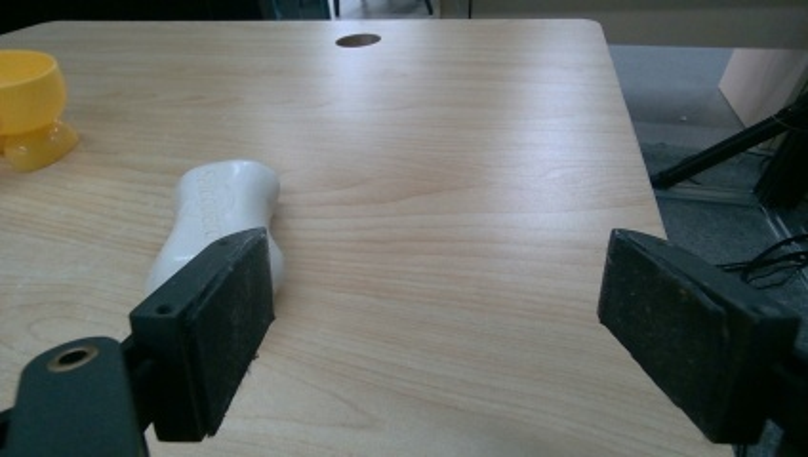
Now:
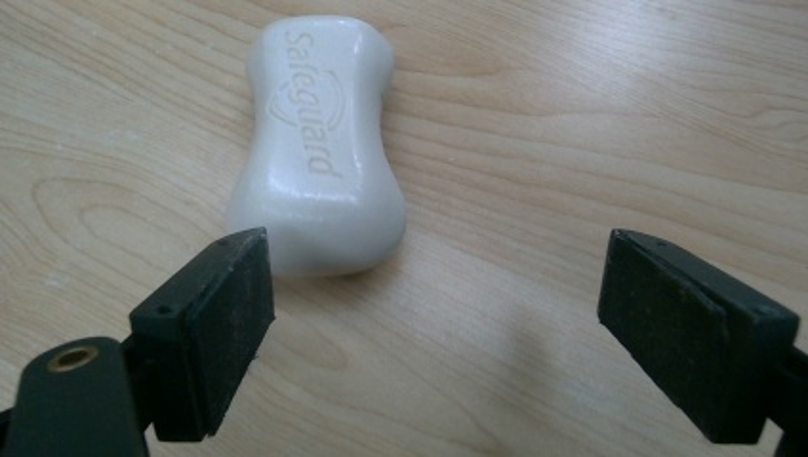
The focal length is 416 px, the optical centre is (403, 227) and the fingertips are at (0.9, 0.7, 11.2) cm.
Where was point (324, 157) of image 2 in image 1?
[217, 230]
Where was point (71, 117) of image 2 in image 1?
[33, 265]
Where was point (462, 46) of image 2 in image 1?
[335, 173]
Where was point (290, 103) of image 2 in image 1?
[196, 206]
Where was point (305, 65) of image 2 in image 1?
[209, 186]
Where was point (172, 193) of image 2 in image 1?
[110, 298]
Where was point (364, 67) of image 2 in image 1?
[251, 179]
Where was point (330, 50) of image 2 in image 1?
[226, 175]
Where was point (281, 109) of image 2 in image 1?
[189, 210]
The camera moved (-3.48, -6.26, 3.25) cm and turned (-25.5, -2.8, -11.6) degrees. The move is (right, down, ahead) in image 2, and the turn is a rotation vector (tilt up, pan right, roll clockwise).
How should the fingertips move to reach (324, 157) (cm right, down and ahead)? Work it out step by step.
Match in image 1: (217, 230)
Lens distortion: small
With the camera's turn undone = (217, 230) rotated by (25.5, 2.8, 11.6) degrees = (243, -6)
Disparity in y = -6 - 157 = -163 px
Pixels from centre = -6 - 227 = -233 px
Depth = (focal length · move down - pixels from centre · move ahead) / disparity = (416 · (-6.26) - (-233) · 3.25) / (-163) = (-2604.16 - (-757.25)) / (-163) = -1846.91 / (-163) = 11.3 cm
Right of the camera = (x - centre x) · depth / focal length = (324 - 403) · 11.3 / 416 = -2.1 cm
Down from the camera = (y - centre y) · depth / focal length = (157 - 227) · 11.3 / 416 = -1.9 cm
From the fingertips = (right, down, depth) - fingertips = (-2.1, -1.9, 11.3) - (0.9, 0.7, 11.2) = (-3.0, -2.6, 0.1) cm
Would the fingertips close on that exact spot? no
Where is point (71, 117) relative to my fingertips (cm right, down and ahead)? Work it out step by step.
Match in image 1: (33, 265)
Lens distortion: small
With the camera's turn undone = (33, 265) rotated by (25.5, 2.8, 11.6) degrees = (52, -4)
Disparity in y = -4 - 117 = -121 px
Pixels from centre = -4 - 227 = -231 px
Depth = (focal length · move down - pixels from centre · move ahead) / disparity = (416 · (-6.26) - (-231) · 3.25) / (-121) = (-2604.16 - (-750.75)) / (-121) = -1853.41 / (-121) = 15.3 cm
Right of the camera ≈ -12.4 cm
Down from the camera ≈ -4.1 cm
From the fingertips = (right, down, depth) - fingertips = (-12.4, -4.1, 15.3) - (0.9, 0.7, 11.2) = (-13.3, -4.8, 4.1) cm
Would the fingertips close on that exact spot? no
